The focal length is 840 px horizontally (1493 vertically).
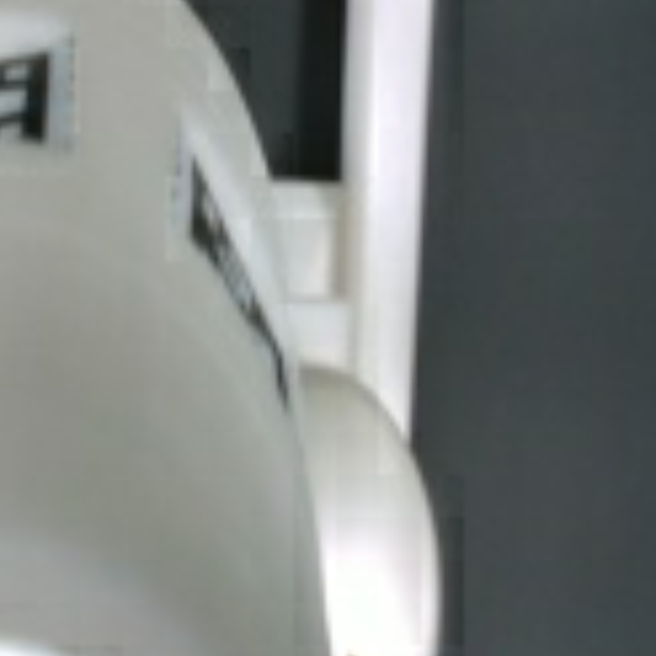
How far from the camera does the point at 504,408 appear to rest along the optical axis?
352 millimetres

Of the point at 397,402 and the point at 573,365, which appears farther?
the point at 573,365

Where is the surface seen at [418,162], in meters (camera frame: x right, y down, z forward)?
(0.031, -0.032, 0.295)

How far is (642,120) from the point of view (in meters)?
0.354

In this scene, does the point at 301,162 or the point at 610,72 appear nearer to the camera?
the point at 301,162

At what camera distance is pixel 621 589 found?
0.378m

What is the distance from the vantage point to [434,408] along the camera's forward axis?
13.52 inches

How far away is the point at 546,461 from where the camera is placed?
36.1cm

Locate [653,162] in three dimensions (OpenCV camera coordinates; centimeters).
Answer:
(13.3, -3.8, 35.8)

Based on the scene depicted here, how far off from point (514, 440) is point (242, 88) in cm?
14.0

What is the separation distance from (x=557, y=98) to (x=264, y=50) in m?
0.120

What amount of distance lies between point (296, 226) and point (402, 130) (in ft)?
0.140

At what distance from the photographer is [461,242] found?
0.338 m

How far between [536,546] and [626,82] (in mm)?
113

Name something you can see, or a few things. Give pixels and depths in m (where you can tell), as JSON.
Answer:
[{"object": "shade", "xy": [29, 349]}, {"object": "white bar", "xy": [392, 109], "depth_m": 0.290}]

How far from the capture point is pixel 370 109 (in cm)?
29.0

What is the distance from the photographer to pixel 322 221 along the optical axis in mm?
307

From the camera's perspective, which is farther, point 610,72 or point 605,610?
point 605,610
